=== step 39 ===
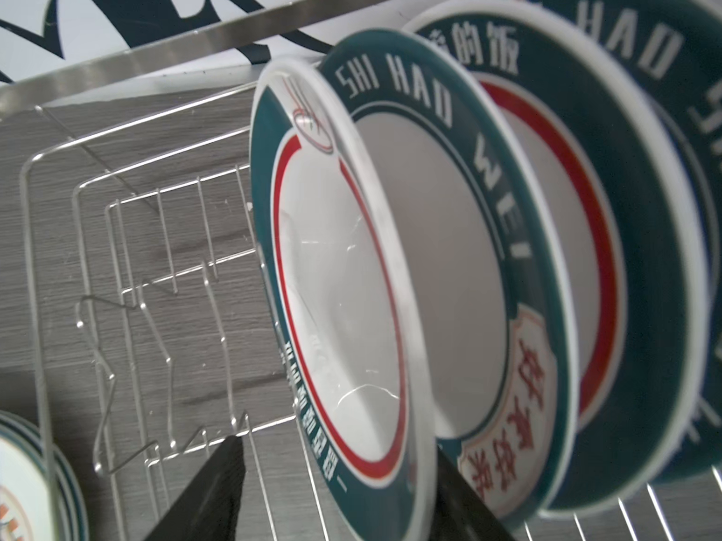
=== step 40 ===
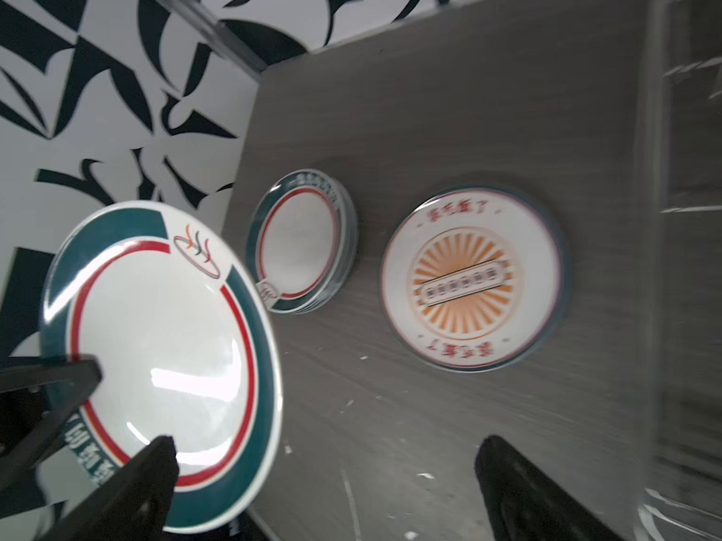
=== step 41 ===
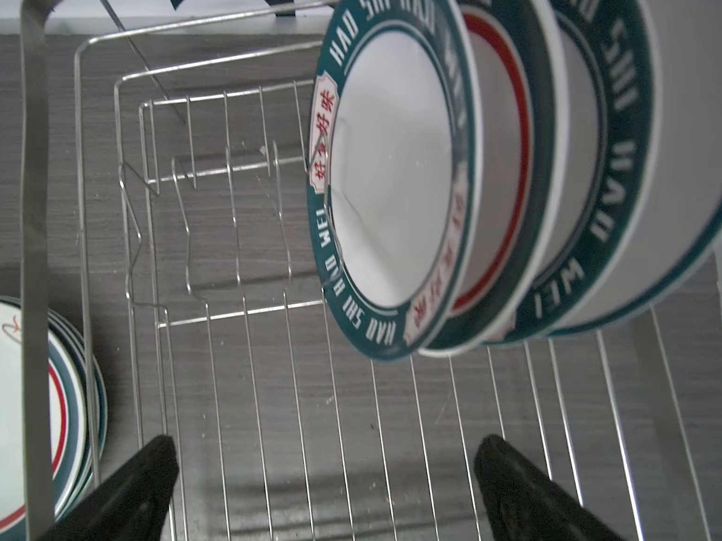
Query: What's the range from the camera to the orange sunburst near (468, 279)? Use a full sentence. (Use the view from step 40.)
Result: Seen from the camera, the orange sunburst near (468, 279) lies at a depth of 0.338m.
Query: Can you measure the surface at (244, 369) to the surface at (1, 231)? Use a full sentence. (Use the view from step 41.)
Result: The distance separating the surface at (244, 369) and the surface at (1, 231) is roughly 0.246m.
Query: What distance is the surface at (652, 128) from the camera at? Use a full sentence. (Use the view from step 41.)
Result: As far as I can tell, the surface at (652, 128) is 0.102m from the camera.
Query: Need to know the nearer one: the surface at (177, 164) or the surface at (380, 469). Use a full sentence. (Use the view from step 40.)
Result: Comparing the surface at (177, 164) with the surface at (380, 469), the nearer to the camera is the surface at (380, 469).
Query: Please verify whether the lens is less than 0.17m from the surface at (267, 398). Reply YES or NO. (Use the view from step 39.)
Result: NO
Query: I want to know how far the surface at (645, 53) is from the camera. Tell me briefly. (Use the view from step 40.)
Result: The surface at (645, 53) is at a depth of 0.312m.
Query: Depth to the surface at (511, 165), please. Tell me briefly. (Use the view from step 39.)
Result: The surface at (511, 165) appears at a camera distance of 0.068m.
